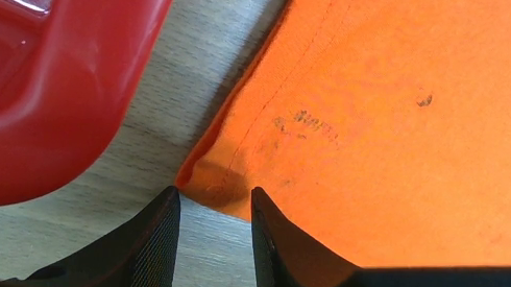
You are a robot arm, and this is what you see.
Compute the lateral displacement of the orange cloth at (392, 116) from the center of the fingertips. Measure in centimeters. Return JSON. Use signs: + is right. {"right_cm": 7.1}
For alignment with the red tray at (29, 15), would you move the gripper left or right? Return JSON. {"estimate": "left"}
